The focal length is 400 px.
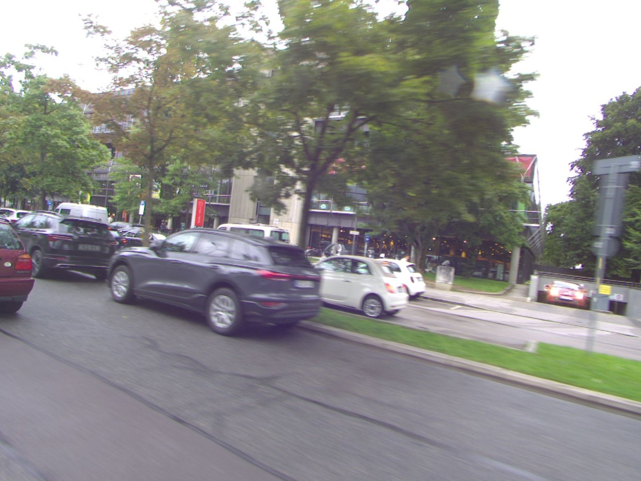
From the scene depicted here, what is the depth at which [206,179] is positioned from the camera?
3610 cm

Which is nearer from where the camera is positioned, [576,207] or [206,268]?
[206,268]

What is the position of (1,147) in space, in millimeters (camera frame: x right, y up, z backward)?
(-14769, 4137, -18439)

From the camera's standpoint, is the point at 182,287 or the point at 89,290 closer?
the point at 182,287

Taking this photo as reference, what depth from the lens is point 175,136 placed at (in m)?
12.3

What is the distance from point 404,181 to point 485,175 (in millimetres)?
2657

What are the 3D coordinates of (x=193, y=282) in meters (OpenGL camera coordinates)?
(-2.21, -0.71, -6.86)

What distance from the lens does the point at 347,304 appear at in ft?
34.1

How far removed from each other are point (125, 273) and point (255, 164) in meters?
4.81

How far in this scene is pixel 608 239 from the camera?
7867mm

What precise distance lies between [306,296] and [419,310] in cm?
762

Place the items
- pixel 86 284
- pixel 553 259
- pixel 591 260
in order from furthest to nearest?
1. pixel 553 259
2. pixel 591 260
3. pixel 86 284

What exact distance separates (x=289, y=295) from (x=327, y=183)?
424 cm

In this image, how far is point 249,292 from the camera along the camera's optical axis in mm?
6139

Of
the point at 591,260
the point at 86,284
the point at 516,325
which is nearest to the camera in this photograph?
the point at 86,284

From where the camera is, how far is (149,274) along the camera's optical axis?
24.5 ft

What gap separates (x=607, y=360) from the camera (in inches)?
297

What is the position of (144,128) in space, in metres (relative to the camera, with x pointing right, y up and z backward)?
(-5.18, 3.17, -11.71)

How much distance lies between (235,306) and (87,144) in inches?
494

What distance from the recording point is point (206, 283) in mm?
6626

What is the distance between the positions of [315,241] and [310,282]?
3436cm

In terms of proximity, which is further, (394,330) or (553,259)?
(553,259)

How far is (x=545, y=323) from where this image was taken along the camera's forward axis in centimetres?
1402
